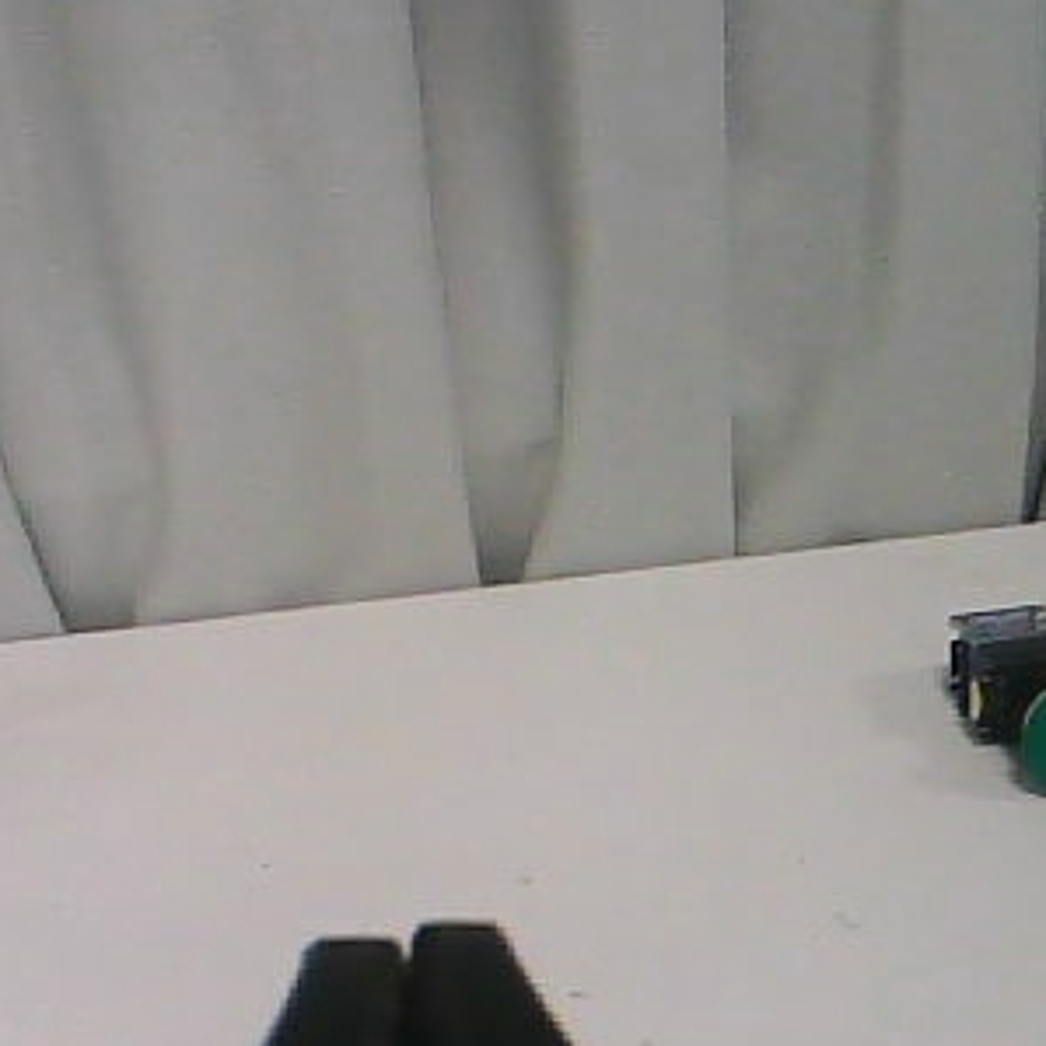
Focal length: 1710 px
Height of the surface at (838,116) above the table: 0.17 m
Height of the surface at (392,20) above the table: 0.22 m
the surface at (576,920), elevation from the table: 0.00 m
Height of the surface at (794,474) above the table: 0.03 m
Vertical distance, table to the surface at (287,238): 0.15 m
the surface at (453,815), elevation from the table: 0.00 m
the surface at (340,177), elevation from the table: 0.17 m
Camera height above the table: 0.28 m
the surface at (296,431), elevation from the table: 0.08 m
